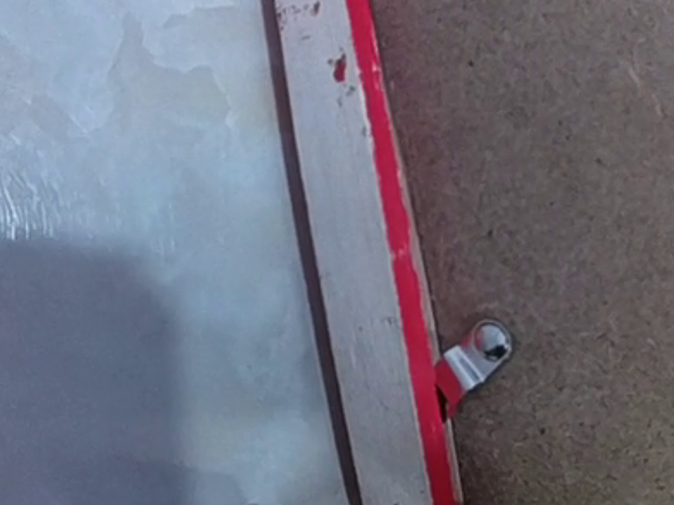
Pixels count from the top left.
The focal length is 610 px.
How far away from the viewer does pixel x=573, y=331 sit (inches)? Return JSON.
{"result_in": 3.3}
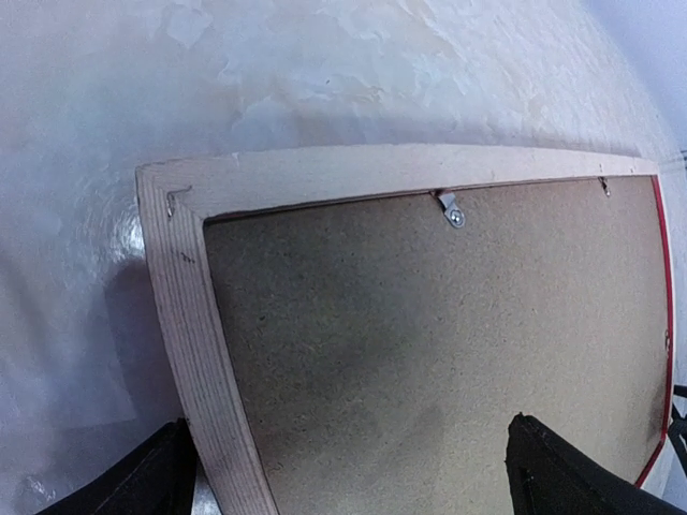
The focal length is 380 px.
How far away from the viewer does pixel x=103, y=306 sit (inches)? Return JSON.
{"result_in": 3.5}
